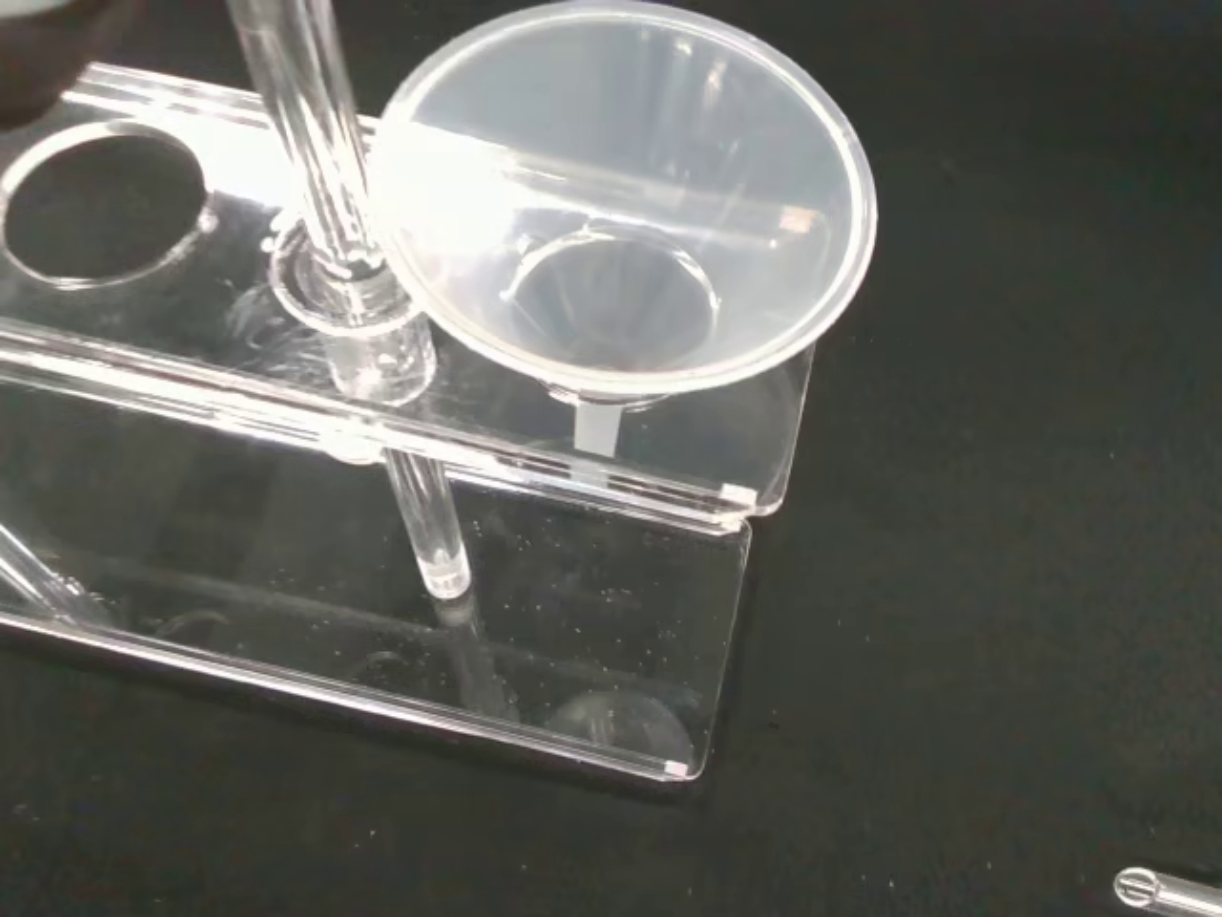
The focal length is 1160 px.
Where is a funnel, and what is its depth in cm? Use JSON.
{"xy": [625, 201], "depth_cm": 24.7}
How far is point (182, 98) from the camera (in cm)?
27.2
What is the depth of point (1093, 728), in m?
0.383
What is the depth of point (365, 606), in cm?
39.9
